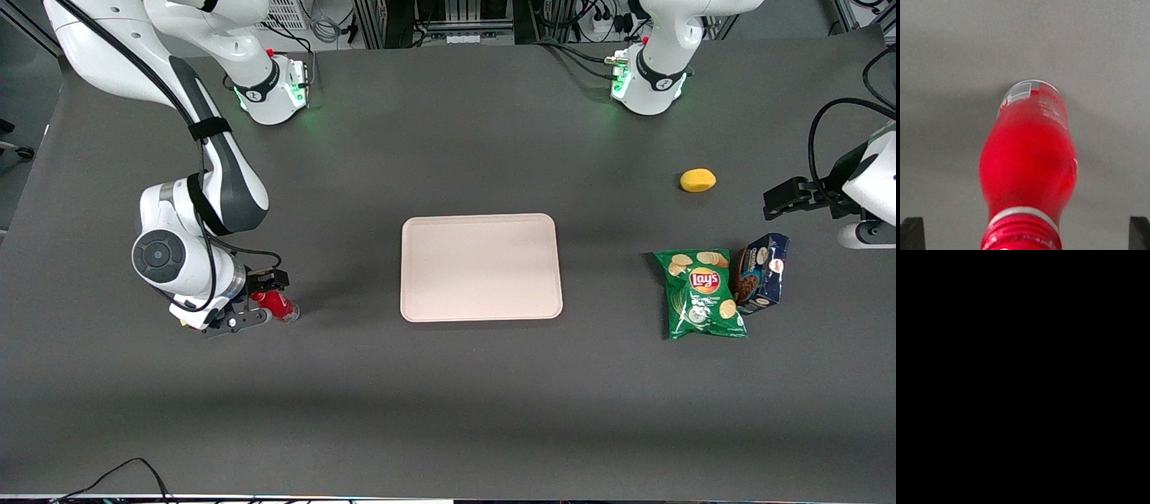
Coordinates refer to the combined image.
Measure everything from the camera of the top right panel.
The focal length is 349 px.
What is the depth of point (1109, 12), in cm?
27.5
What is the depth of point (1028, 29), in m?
0.276
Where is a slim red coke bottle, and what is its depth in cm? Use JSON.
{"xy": [1025, 195], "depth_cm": 13.7}
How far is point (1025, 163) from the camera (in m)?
0.156
